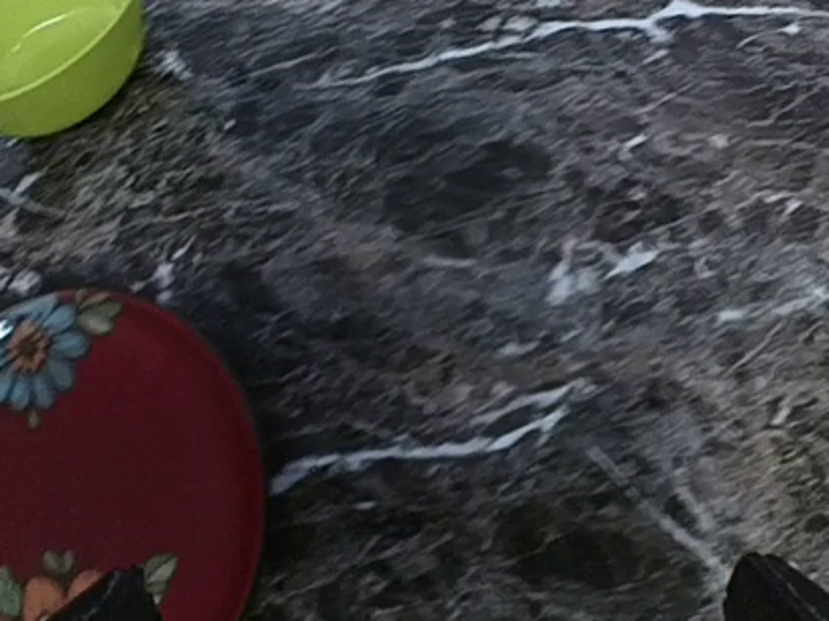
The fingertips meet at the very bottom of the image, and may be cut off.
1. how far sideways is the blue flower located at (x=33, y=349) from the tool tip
Left 15.5 cm
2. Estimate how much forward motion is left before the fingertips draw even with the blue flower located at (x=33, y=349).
Around 13.5 cm
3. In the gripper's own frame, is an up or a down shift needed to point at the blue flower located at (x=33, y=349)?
Down
